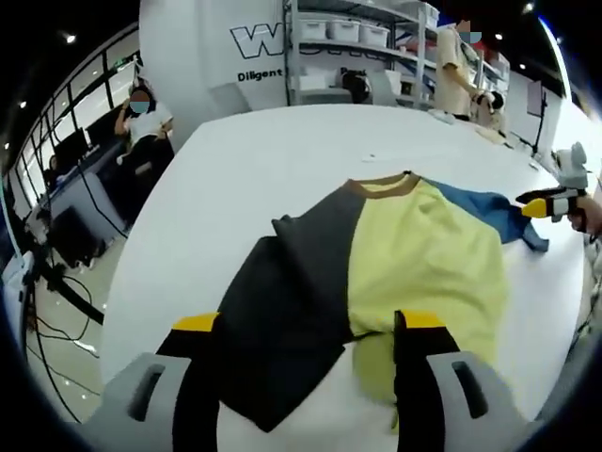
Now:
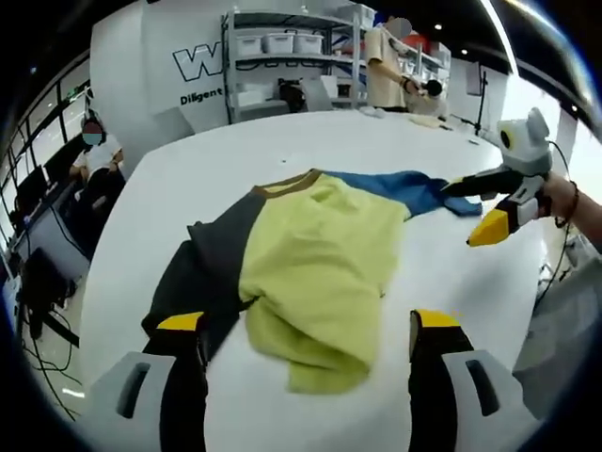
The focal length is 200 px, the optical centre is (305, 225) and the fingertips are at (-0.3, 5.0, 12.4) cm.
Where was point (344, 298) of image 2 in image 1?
[474, 342]
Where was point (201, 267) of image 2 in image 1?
[295, 275]
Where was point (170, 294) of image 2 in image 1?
[247, 302]
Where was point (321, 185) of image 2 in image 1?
[423, 194]
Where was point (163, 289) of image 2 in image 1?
[237, 294]
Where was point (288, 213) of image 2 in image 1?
[395, 222]
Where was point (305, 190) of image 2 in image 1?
[406, 196]
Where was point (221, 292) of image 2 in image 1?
[322, 312]
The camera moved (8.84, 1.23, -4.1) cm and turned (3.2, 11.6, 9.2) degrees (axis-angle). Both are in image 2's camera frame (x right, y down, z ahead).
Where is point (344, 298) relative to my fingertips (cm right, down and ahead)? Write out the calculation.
Same point in image 1: (474, 342)
Lens distortion: too large to triangulate
Depth by eye ≈ 15.2 cm
Right of the camera ≈ 3.1 cm
Down from the camera ≈ 5.8 cm
Offset = (right, down, depth) − fingertips = (3.1, 5.8, 15.2) − (-0.3, 5.0, 12.4) = (3.4, 0.8, 2.8) cm
Would closing now pinch that exact spot? no
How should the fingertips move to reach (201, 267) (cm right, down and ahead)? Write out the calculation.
Same point in image 1: (295, 275)
Lens distortion: too large to triangulate
Depth by eye ≈ 22.0 cm
Right of the camera ≈ -12.9 cm
Down from the camera ≈ 5.2 cm
Offset = (right, down, depth) − fingertips = (-12.9, 5.2, 22.0) − (-0.3, 5.0, 12.4) = (-12.6, 0.2, 9.6) cm
Would closing now pinch that exact spot? no
